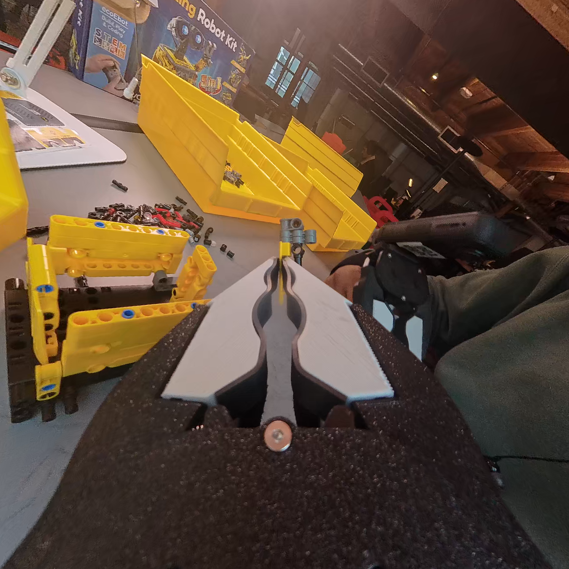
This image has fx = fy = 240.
1. If I drew a straight line from pixel (3, 136) to pixel (75, 413), how long would it be, in cm? Leave out the unit.
14.9
2. How far is pixel (39, 71) from pixel (89, 255), in cm? Leave out the unit.
47.5
3. Pixel (160, 318) — depth, in cm? Leave out the unit.
11.6
4. Which is nearer in depth, pixel (39, 71) or pixel (89, 255)?
pixel (89, 255)
5. the depth at pixel (262, 247), in cm? Leave out the unit.
38.9
